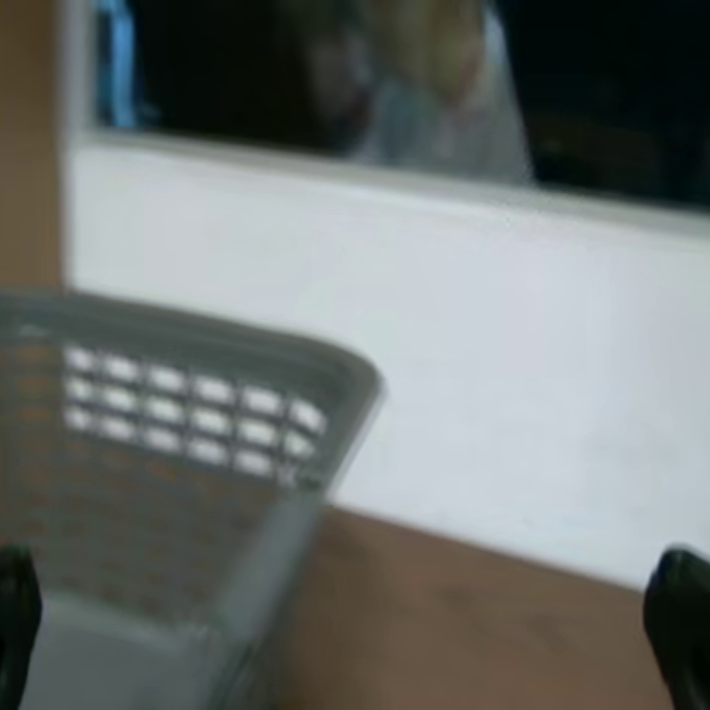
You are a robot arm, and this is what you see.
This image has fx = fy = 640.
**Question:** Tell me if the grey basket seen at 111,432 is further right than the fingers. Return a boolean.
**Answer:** False

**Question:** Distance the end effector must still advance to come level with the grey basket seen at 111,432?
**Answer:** 0.317m from the fingertips.

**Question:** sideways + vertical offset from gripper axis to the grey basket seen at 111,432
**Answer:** Move 0.162m left and 0.179m down.

